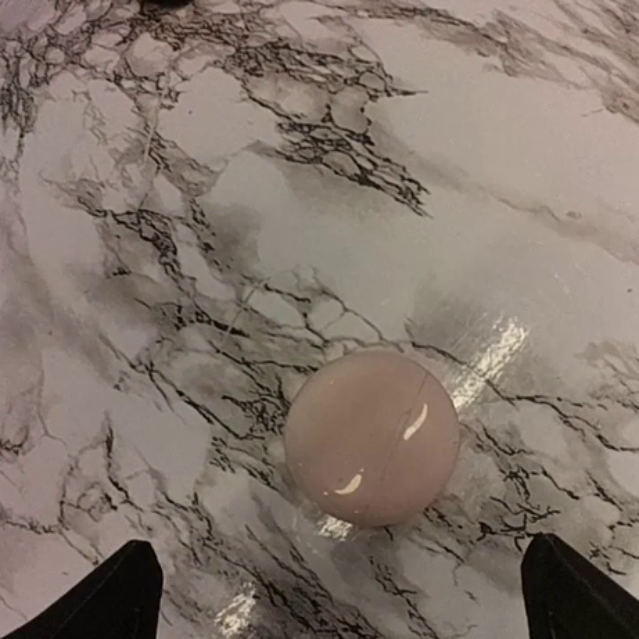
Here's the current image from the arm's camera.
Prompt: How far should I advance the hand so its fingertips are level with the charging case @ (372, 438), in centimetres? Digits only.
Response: 3.8

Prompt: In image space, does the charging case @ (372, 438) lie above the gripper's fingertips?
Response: yes

